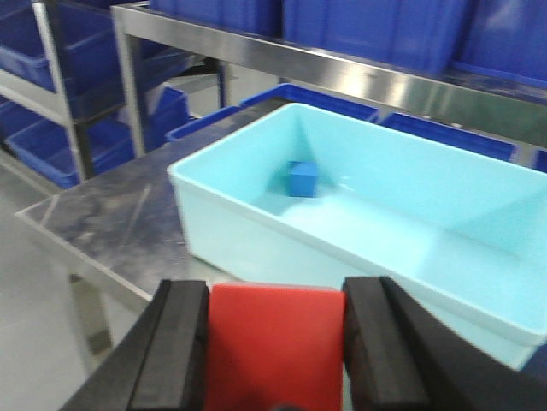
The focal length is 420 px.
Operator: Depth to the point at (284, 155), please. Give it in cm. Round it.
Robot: Approximately 55 cm.
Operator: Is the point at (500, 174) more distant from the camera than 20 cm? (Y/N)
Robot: Y
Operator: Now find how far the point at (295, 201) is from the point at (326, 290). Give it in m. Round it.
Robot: 0.43 m or so.
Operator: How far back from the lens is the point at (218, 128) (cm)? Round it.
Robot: Depth: 72 cm.
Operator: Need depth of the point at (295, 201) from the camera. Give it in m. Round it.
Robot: That's 0.53 m.
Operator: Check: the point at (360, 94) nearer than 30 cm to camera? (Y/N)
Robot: N
